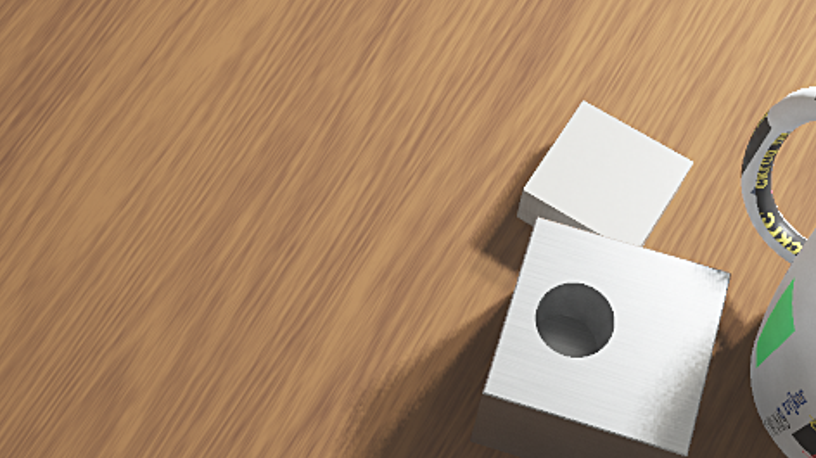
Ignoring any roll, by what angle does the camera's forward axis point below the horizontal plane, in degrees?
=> 67°
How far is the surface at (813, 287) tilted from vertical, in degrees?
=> 1°
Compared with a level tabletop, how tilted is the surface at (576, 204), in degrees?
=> 0°
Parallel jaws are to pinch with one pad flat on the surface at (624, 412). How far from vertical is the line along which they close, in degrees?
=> 0°
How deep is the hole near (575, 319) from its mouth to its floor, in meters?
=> 0.03 m
